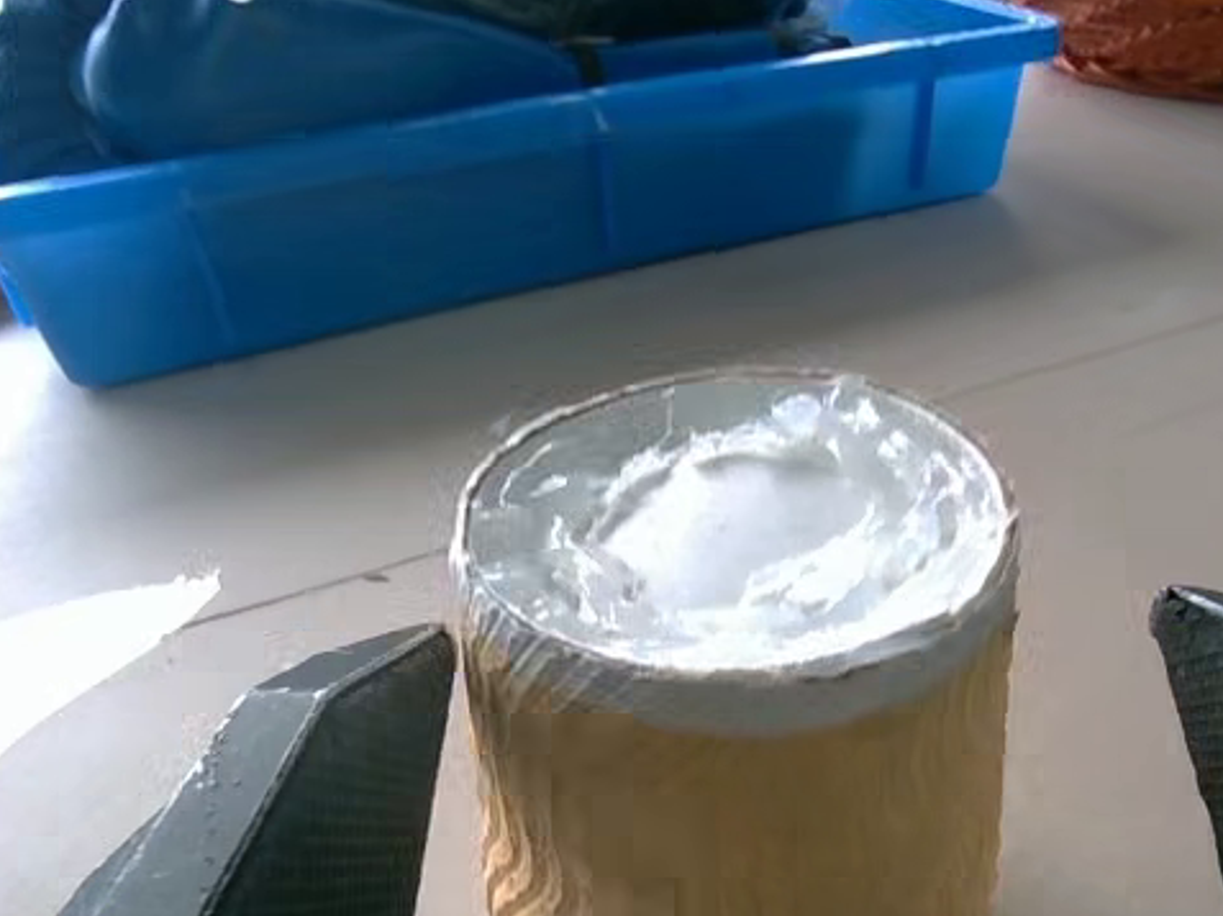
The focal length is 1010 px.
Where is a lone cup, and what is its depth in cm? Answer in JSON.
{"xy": [739, 791], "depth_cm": 8.6}
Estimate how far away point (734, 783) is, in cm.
8.5
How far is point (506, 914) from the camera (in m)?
0.108
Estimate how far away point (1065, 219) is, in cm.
37.7
